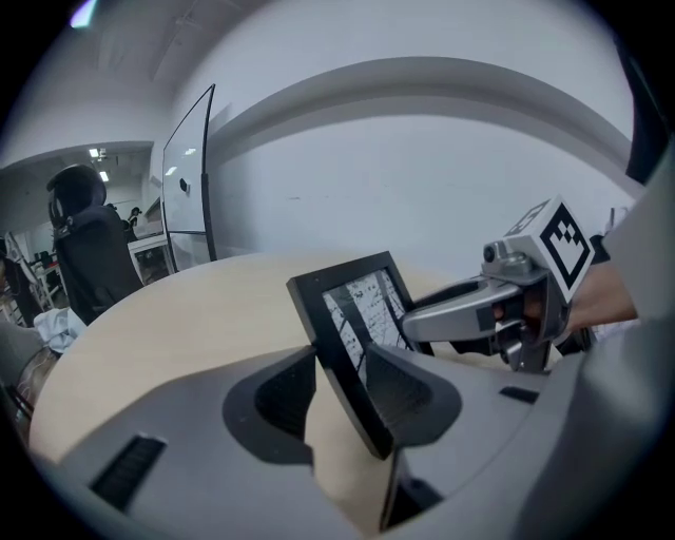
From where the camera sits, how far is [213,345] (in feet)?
0.648

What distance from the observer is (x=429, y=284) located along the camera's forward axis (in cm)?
41.9

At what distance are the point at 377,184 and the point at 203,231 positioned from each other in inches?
37.66

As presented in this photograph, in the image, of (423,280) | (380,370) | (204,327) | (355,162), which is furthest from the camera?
(355,162)

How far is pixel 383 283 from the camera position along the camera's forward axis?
135 mm

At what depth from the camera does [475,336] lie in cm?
8.9

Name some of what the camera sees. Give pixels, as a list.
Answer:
- glass board [189,175]

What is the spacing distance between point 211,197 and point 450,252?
1.767 m

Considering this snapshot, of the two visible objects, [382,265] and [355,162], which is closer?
[382,265]

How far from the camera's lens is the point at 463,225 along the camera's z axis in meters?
0.484

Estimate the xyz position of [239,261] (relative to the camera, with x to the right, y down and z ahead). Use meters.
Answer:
(-0.390, -0.035, 0.571)

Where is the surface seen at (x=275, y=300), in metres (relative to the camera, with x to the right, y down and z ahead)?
(-0.137, 0.067, 0.333)

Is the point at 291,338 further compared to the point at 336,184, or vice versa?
the point at 336,184

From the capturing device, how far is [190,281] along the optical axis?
0.386 meters

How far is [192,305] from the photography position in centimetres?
28.2

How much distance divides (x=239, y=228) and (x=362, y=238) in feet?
3.024

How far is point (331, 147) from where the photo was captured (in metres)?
0.600

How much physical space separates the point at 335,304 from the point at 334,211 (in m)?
0.652
